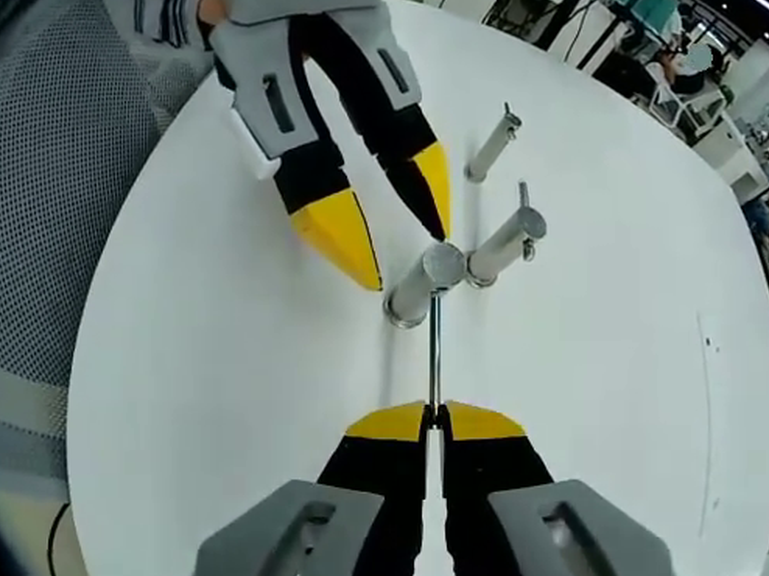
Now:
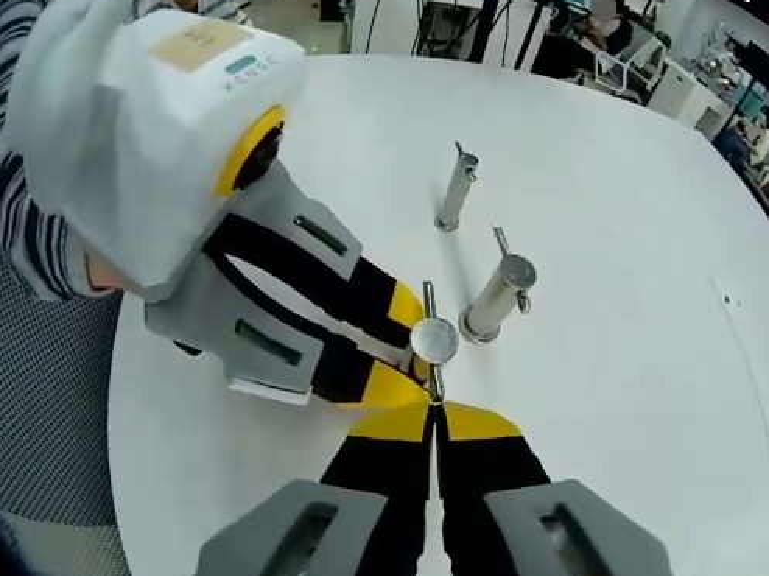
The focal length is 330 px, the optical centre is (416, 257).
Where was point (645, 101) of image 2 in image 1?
[690, 144]
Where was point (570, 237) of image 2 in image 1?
[582, 226]
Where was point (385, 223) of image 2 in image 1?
hidden
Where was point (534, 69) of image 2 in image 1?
[595, 75]
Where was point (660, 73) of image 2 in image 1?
[713, 124]
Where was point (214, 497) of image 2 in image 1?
[179, 363]
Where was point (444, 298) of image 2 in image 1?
[454, 236]
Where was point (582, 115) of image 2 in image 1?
[626, 129]
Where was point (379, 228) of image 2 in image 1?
hidden
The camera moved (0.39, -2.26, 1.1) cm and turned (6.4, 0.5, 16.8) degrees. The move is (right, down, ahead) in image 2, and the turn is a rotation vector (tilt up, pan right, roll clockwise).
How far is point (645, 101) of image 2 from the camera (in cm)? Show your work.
In image 1: (690, 144)
Lens distortion: too large to triangulate
Depth by eye ≈ 247.1 cm
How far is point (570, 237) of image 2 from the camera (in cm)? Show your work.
In image 1: (582, 226)
Lens distortion: too large to triangulate
Depth by eye ≈ 26.4 cm
